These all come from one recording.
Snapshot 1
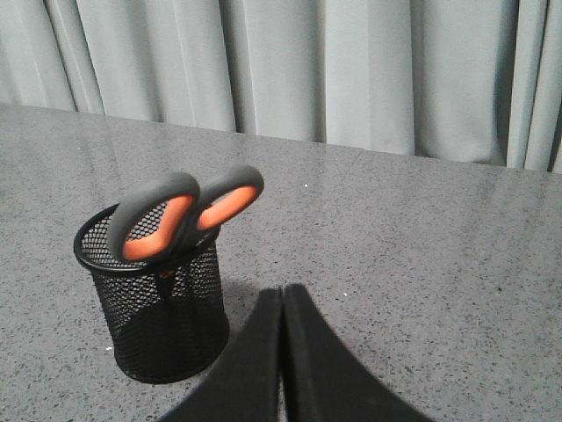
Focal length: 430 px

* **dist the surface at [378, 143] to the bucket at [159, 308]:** 17.7 in
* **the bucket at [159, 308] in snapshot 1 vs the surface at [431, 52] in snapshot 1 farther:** the surface at [431, 52] in snapshot 1
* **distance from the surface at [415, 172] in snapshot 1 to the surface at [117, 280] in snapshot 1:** 16.4 in
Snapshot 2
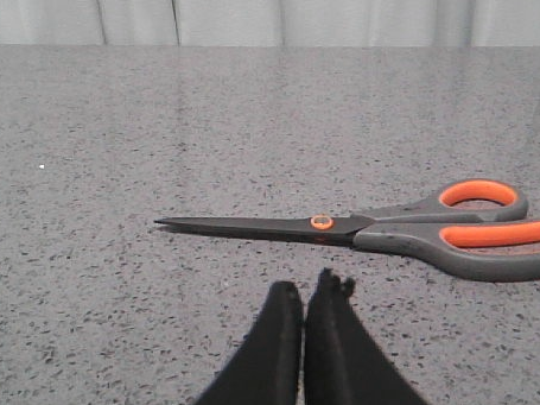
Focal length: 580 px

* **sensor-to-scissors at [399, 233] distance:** 10.7 in
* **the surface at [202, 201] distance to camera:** 12.6 in
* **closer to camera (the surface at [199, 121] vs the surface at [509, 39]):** the surface at [199, 121]
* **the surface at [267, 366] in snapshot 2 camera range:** 3.3 in
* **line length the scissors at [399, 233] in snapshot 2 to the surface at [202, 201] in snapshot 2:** 4.3 in
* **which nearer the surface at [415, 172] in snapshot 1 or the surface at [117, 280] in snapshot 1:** the surface at [117, 280] in snapshot 1
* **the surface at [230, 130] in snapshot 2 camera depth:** 16.0 in
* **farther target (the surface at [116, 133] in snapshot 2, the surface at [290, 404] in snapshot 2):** the surface at [116, 133] in snapshot 2
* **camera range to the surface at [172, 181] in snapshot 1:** 7.7 in
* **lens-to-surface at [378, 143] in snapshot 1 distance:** 24.6 in
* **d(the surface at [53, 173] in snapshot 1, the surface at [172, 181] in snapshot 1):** 18.5 in
